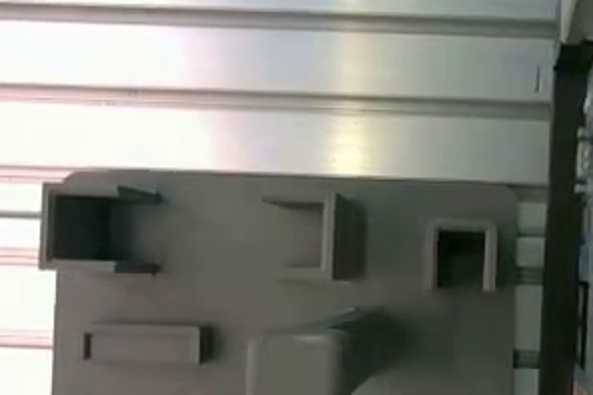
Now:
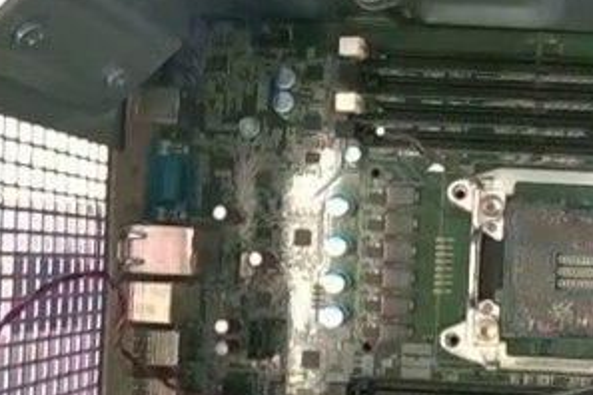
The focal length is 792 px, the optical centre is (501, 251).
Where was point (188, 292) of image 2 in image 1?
out of view
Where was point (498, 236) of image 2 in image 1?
out of view
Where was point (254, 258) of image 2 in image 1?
out of view
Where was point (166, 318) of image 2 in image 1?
out of view
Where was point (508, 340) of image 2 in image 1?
out of view
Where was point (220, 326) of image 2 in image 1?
out of view
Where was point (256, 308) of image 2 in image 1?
out of view
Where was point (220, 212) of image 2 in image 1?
out of view
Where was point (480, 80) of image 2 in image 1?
out of view
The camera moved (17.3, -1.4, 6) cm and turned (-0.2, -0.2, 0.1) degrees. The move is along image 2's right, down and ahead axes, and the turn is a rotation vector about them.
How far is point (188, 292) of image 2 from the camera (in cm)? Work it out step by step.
Match in image 1: out of view, so can't triangulate
Estimated depth ≈ 29.0 cm
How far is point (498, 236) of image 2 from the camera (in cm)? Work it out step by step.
Match in image 1: out of view, so can't triangulate
Estimated depth ≈ 30.0 cm
